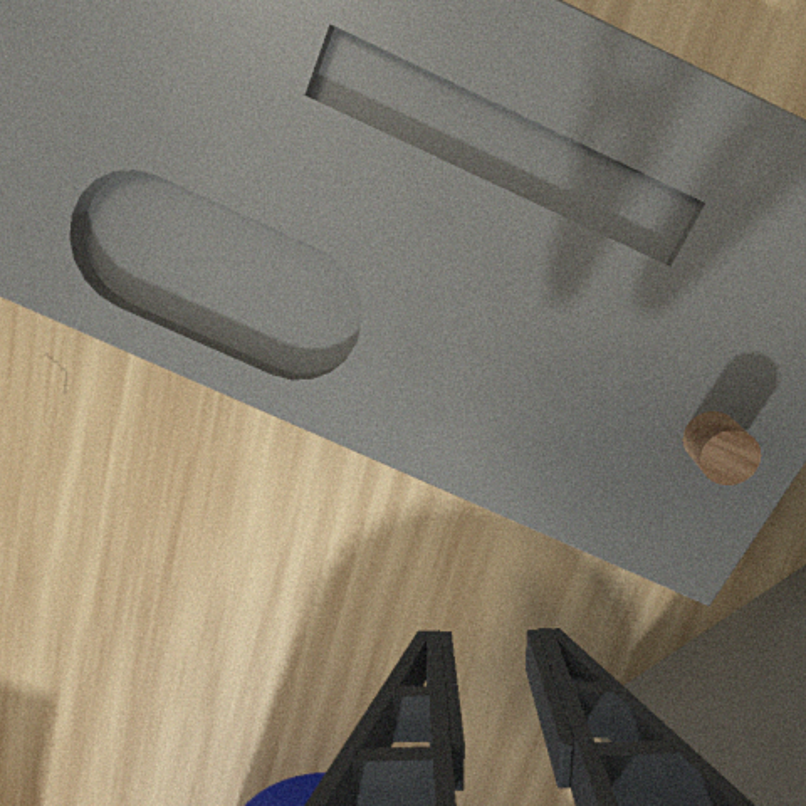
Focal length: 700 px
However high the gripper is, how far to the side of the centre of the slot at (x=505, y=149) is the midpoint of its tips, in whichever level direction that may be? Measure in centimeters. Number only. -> 7.3
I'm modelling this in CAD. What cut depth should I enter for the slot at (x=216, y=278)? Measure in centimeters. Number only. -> 0.5
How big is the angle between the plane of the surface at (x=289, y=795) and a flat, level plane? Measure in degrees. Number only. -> 86
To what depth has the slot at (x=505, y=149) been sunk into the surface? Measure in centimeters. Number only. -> 0.4
